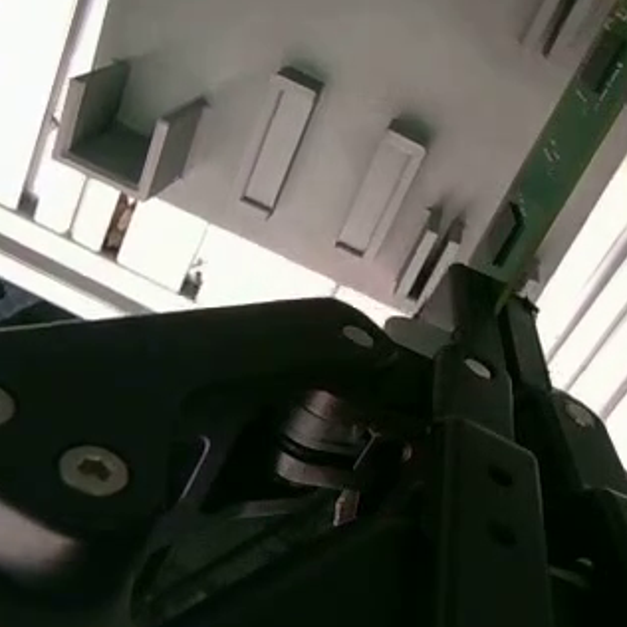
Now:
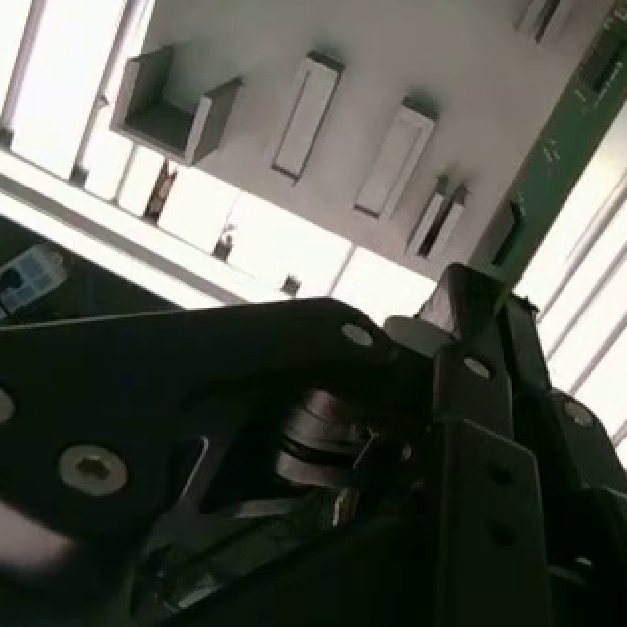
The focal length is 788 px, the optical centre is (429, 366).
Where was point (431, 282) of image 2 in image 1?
hidden
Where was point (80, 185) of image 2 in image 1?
[29, 216]
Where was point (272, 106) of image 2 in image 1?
[242, 129]
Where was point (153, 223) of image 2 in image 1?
[112, 258]
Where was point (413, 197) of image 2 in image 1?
[402, 233]
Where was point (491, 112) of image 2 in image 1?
[490, 136]
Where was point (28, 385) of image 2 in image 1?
on the gripper
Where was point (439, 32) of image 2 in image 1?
[431, 46]
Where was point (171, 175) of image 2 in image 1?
[131, 205]
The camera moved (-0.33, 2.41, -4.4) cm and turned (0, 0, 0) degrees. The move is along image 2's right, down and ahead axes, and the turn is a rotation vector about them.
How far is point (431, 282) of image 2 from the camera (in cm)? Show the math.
Same point in image 1: hidden, so can't triangulate
Depth ≈ 41.1 cm
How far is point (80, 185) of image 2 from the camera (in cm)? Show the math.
Same point in image 1: (29, 216)
Lens distortion: small
Without the rotation = (29, 216) rotated by (0, 0, 0) degrees = (29, 216)
Disparity in x = 29 - 80 = -51 px
Pixels from centre = 29 - 429 = -400 px
Depth = (focal length × move right - pixels from centre × move ahead) / disparity = (788 × (-0.33) - (-400) × (-4.4)) / (-51) = (-260.04 - 1760) / (-51) = -2020.04 / (-51) = 39.6 cm
